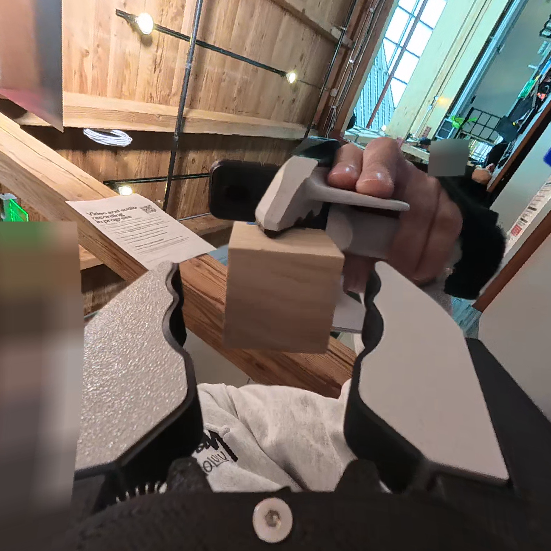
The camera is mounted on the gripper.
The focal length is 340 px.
The distance from the camera to the surface at (485, 270) is 19.8 centimetres.
The distance from the camera to the surface at (220, 466) is 32.9 centimetres.
The distance from the camera to the surface at (24, 74) is 148.4 centimetres.
